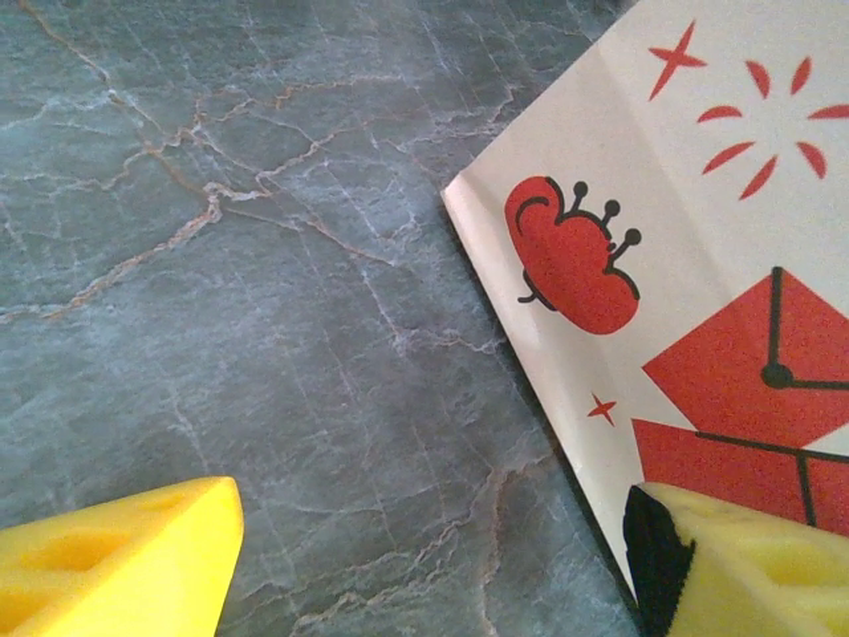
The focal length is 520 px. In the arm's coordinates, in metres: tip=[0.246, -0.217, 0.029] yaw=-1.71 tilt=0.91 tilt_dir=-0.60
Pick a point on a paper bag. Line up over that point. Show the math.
Paper bag: at (653, 224)
Going straight down, the gripper lands at: (375, 511)
Offset right in the image ≈ 0.038 m
Offset up in the image ≈ 0.054 m
Image right, in the arm's axes = (cos(yaw), sin(yaw)) = (cos(-1.71), sin(-1.71)) = (-0.139, -0.990)
Image up, in the arm's axes = (-sin(yaw), cos(yaw)) = (0.990, -0.139)
Move = offset right × image right + offset up × image up = 0.038 × (-0.139, -0.990) + 0.054 × (0.990, -0.139) = (0.048, -0.045) m
Goal = tip + move = (0.246, -0.217) + (0.048, -0.045) = (0.294, -0.262) m
Length of the move = √(0.048² + (-0.045)²) = 0.066 m
Lined up already (within 0.02 m)? 0.066 ≥ 0.02, so no
